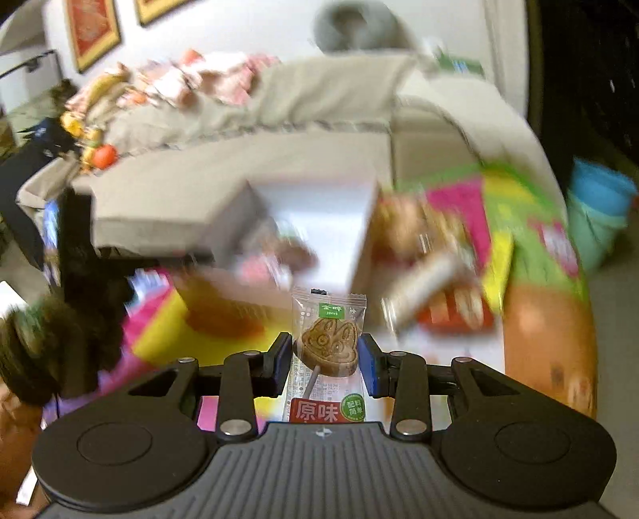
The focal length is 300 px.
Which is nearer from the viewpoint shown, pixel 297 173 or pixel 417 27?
pixel 297 173

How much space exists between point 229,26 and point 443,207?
4.618ft

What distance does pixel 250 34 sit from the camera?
3.438ft

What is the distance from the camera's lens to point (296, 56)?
1087mm

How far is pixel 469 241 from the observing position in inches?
13.01

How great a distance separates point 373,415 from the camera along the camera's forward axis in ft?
0.73

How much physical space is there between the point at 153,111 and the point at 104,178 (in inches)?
17.22

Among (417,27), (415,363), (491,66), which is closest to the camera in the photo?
(415,363)

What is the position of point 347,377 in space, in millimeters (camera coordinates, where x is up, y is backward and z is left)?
(-46, -123, -10)

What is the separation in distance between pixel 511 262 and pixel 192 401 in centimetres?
37.1

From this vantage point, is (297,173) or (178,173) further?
(178,173)

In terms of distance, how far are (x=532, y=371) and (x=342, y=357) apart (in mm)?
215

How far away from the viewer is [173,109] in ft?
3.90

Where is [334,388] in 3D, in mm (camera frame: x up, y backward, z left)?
(-51, -122, -5)

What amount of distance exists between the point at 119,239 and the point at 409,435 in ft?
3.88

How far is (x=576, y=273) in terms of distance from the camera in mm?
305

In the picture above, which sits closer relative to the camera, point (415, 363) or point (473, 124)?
point (415, 363)

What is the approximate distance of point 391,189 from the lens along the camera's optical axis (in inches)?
19.11

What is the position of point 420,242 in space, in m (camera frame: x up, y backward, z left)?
(0.031, -0.311, -0.105)

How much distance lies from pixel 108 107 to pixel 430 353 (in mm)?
2116

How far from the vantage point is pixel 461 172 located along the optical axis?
433mm

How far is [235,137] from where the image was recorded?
1103 millimetres

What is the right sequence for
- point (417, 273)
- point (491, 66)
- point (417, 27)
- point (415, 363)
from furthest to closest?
point (417, 27), point (491, 66), point (417, 273), point (415, 363)
